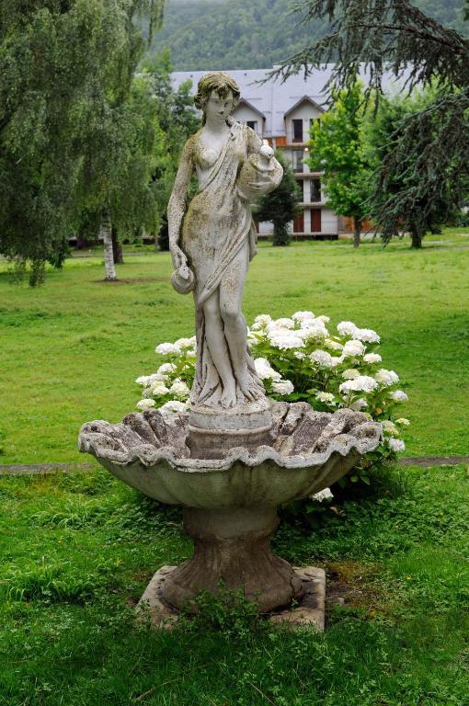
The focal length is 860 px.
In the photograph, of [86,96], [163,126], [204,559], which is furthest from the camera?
[163,126]

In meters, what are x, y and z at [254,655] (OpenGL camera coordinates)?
(0.11, -1.61, -4.57)

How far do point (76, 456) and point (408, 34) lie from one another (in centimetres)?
918

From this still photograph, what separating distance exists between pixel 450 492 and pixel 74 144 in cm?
1427

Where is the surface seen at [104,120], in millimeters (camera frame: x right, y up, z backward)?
(-2959, 5279, -19547)

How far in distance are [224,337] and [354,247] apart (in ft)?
124

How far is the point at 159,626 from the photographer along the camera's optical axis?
16.5 feet

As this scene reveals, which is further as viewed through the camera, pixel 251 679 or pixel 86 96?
pixel 86 96

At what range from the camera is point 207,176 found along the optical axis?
5062 mm

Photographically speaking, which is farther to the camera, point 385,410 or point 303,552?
point 385,410

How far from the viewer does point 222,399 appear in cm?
514

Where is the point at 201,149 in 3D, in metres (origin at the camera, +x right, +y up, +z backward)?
(-0.19, 1.20, -5.08)

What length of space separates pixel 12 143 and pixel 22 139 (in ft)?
1.73

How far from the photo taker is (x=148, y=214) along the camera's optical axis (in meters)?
25.5

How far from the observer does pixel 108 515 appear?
7.20m

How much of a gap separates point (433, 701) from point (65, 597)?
252cm

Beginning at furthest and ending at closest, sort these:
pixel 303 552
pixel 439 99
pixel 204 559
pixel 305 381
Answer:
1. pixel 439 99
2. pixel 305 381
3. pixel 303 552
4. pixel 204 559

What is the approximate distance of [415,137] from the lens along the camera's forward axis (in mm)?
14320

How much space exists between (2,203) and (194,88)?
131ft

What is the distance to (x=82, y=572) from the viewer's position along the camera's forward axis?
5.92 m

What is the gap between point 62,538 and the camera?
6625 millimetres

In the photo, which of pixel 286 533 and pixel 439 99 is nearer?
pixel 286 533

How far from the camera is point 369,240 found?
49.6 metres
